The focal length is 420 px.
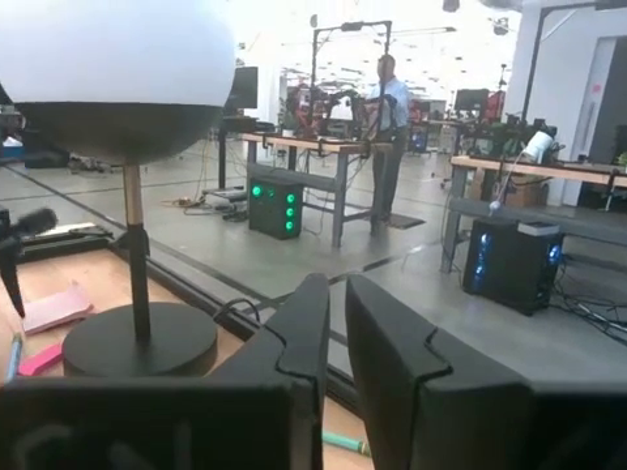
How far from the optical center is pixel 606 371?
6.687ft

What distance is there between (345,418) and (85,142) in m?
0.32

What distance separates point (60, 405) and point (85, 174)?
6183 mm

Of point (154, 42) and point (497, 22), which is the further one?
point (497, 22)

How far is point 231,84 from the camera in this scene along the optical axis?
0.38m

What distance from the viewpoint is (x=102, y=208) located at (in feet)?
12.90

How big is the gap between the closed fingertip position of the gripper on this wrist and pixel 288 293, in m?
2.60

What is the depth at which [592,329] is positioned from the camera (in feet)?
8.02

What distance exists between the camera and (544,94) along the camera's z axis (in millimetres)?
4561

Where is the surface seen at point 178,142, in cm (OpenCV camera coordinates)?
(-11.9, -8.1, 36.6)

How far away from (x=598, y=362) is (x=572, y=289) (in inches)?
41.08

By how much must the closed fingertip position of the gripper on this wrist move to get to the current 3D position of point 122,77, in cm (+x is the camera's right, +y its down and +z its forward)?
(-14.8, -13.5, 19.5)

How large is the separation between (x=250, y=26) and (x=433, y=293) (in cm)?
382.0

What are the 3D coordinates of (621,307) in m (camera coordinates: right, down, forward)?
(1.957, 0.462, 2.752)

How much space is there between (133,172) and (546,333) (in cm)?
253.7

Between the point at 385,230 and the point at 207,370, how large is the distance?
12.494 ft

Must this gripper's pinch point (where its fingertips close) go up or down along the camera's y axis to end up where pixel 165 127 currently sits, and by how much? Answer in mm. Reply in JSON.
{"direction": "up", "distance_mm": 107}

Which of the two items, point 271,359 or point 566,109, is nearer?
point 271,359

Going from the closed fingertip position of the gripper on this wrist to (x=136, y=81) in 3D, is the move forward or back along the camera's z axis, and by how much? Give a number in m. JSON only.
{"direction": "forward", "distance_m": 0.200}

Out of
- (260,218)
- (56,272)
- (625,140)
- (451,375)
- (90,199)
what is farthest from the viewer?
(90,199)

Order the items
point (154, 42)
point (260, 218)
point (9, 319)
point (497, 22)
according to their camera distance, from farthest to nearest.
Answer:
point (497, 22) → point (260, 218) → point (9, 319) → point (154, 42)

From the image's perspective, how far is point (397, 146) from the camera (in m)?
3.84

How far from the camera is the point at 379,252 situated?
3529mm

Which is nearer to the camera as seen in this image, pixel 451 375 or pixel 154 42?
pixel 451 375

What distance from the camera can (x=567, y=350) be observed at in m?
2.20

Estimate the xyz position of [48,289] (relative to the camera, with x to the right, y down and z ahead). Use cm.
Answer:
(-37.7, 7.7, 58.1)

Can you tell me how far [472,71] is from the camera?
5046mm
